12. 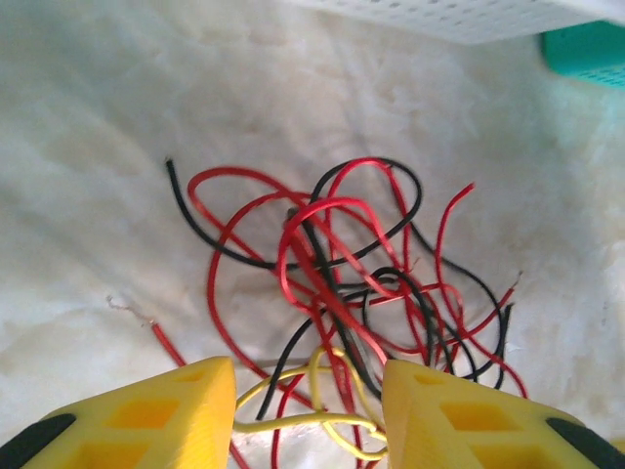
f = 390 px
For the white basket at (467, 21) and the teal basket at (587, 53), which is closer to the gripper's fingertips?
the white basket

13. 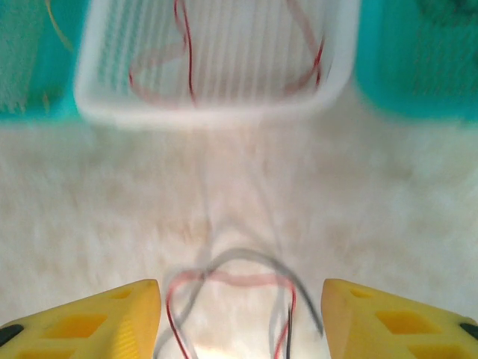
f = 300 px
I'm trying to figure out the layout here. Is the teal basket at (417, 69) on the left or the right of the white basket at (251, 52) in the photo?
right

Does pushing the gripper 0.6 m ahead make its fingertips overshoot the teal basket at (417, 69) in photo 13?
yes

